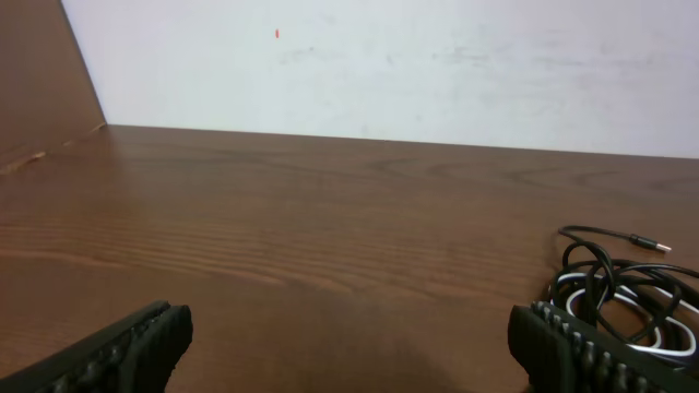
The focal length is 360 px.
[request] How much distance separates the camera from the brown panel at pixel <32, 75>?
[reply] Around 0.526 m.
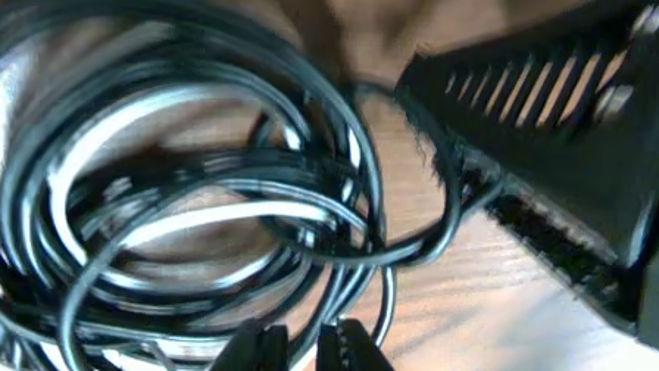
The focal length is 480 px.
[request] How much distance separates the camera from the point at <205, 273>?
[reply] Around 0.161 m.
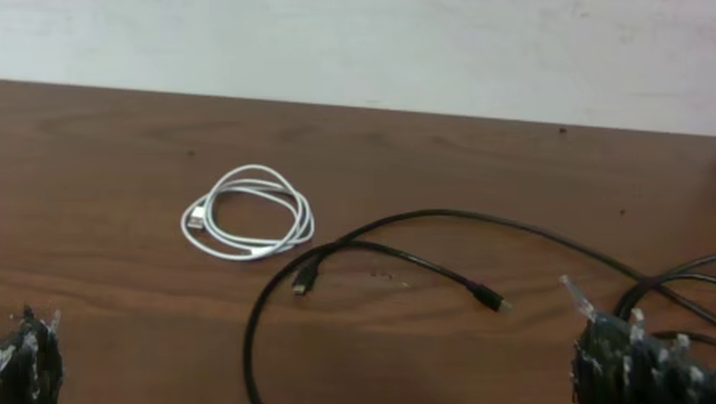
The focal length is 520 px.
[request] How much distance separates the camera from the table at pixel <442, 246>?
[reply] Around 0.415 m.
